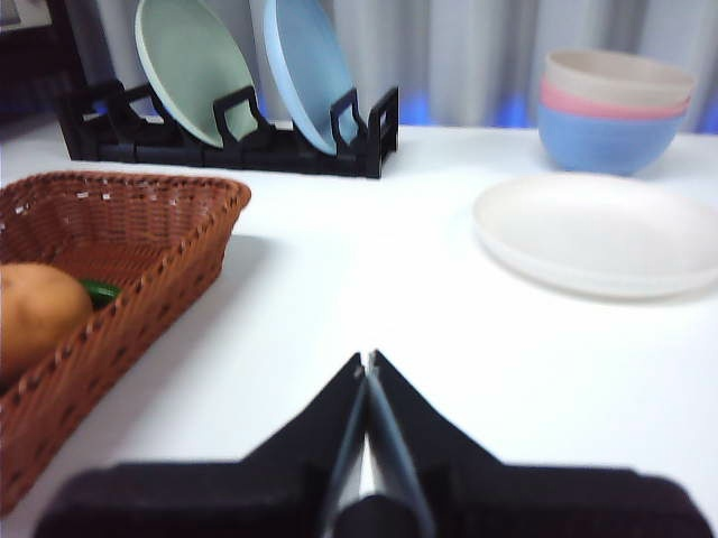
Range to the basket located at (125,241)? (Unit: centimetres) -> About 41.2 cm.
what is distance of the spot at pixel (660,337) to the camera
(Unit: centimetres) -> About 33.0 cm.
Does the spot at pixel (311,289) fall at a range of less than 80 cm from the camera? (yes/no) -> Yes.
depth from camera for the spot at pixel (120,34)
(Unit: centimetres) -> About 77.6 cm.
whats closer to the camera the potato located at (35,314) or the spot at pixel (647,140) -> The potato located at (35,314).
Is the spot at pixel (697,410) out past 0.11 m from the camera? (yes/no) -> Yes.
